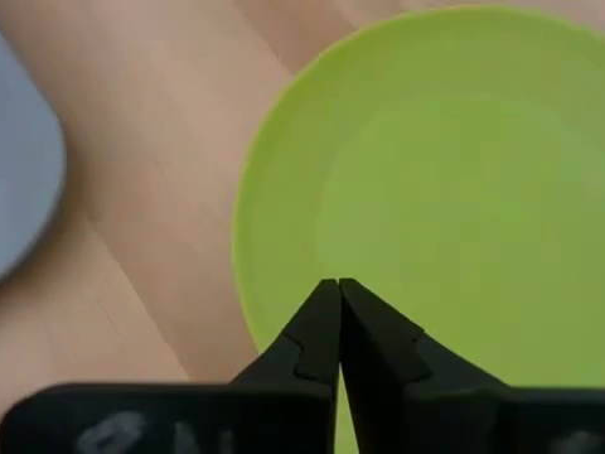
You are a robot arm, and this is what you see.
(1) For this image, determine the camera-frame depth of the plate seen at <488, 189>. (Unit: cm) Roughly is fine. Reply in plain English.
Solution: In camera coordinates, the plate seen at <488, 189> has a depth of 22 cm.
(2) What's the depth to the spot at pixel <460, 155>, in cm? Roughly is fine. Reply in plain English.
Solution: The camera sees the spot at pixel <460, 155> at a depth of 22 cm.
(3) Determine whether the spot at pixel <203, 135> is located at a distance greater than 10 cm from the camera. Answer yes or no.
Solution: yes
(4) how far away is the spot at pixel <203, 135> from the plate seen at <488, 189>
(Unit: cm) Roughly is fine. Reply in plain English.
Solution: Going straight from the plate seen at <488, 189> to the spot at pixel <203, 135> covers 16 cm.
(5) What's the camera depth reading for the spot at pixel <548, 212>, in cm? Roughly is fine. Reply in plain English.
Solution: The spot at pixel <548, 212> is at a depth of 22 cm.
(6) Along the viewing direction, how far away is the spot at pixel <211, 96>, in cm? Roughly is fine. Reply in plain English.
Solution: The spot at pixel <211, 96> is at a depth of 24 cm.
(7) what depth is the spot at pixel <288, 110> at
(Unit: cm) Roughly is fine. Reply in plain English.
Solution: The camera's distance to the spot at pixel <288, 110> comes out to 21 cm.
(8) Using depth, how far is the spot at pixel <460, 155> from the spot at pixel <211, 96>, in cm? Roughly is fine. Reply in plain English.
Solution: Taking depth into account, the spot at pixel <460, 155> and the spot at pixel <211, 96> are 15 cm apart.
